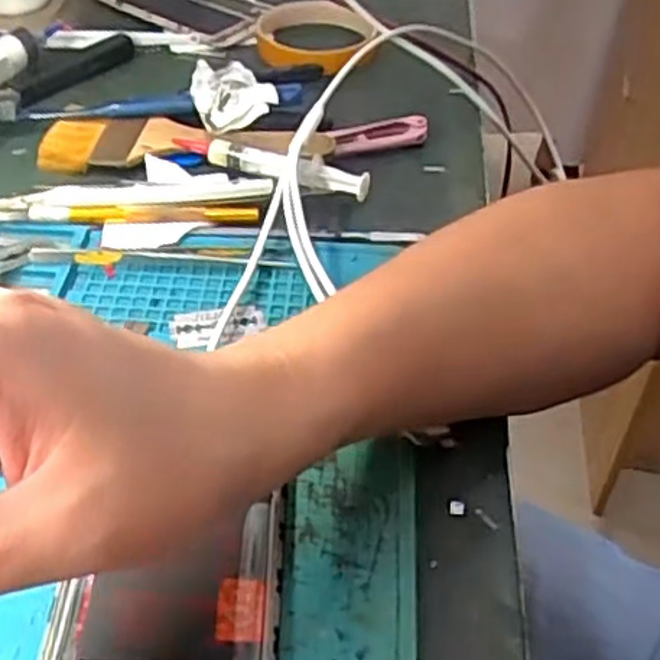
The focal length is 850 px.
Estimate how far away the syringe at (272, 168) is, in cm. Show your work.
Endpoints: (174, 140), (369, 188)
Actual size: about 10.8 cm
Size in pixels = sqrt((369 - 174)^2 + (188 - 140)^2) = 201 px
Depth = focal length * actual size / size in pixels = 850 * 10.8 / 201 = 45.7 cm
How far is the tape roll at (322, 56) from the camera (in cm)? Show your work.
Endpoints: (257, 20), (375, 34)
Actual size: about 8.0 cm
Size in pixels = sqrt((375 - 257)^2 + (34 - 20)^2) = 119 px
Depth = focal length * actual size / size in pixels = 850 * 8.0 / 119 = 57.1 cm
